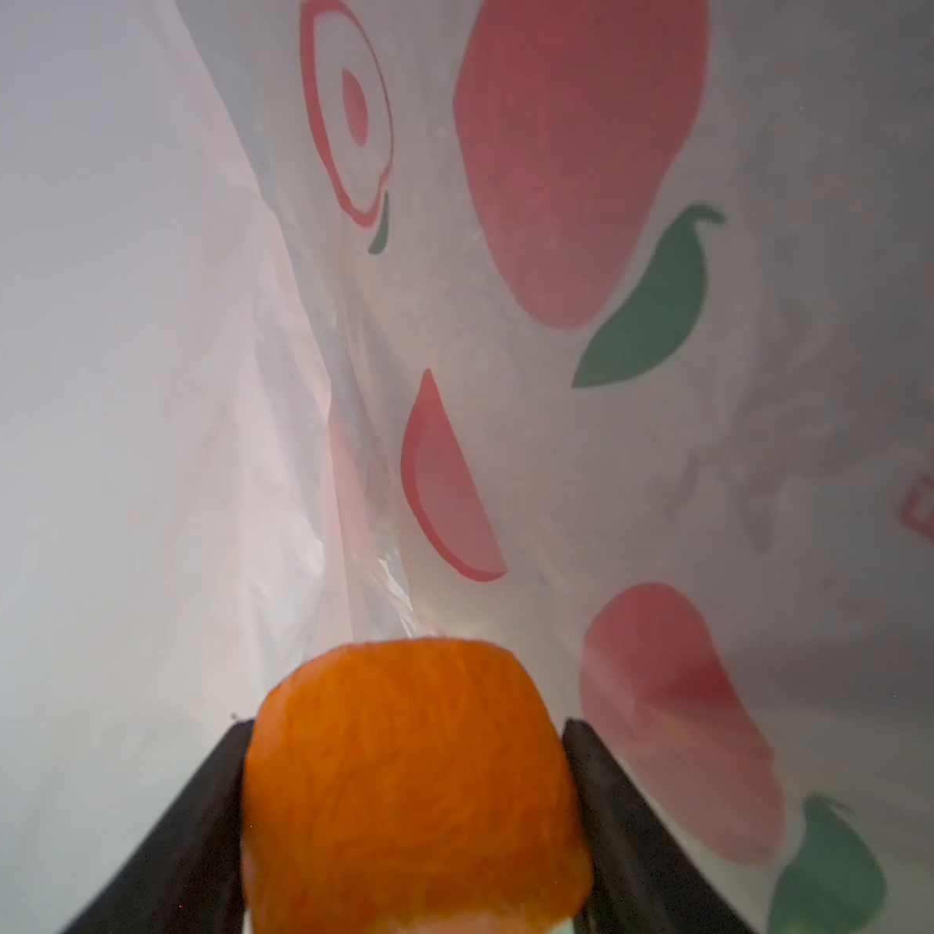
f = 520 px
the orange at (413, 792) distance (gripper tips) - 0.02 m.
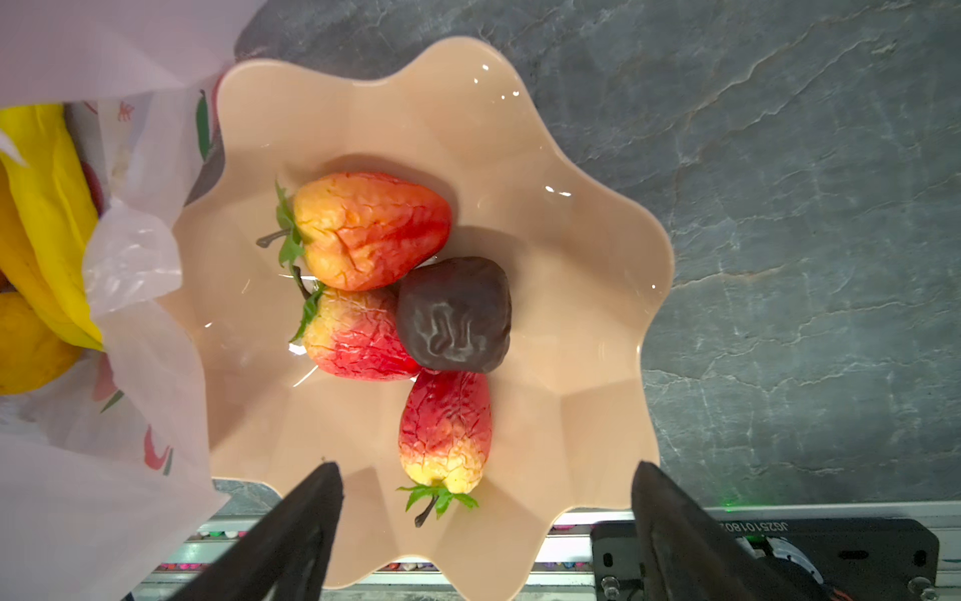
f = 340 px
the peach wavy bowl at (572, 261) distance (gripper tips) - 0.10 m.
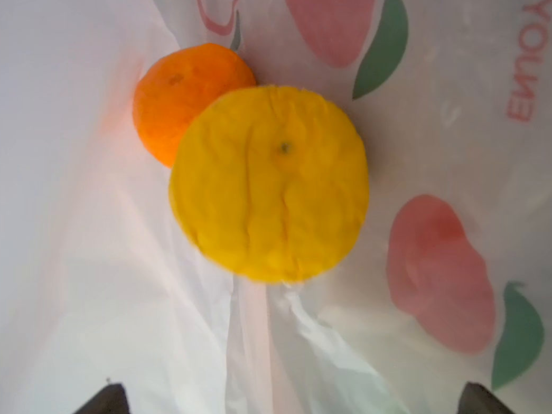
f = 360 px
the orange at (181, 96) distance (gripper tips) - 0.12 m.
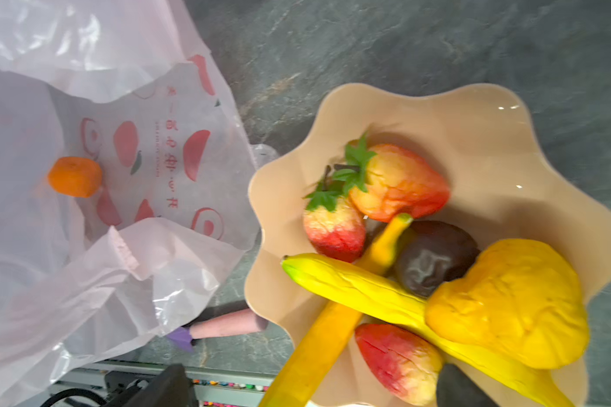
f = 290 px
the round orange at (75, 175) distance (gripper tips) - 0.44 m.
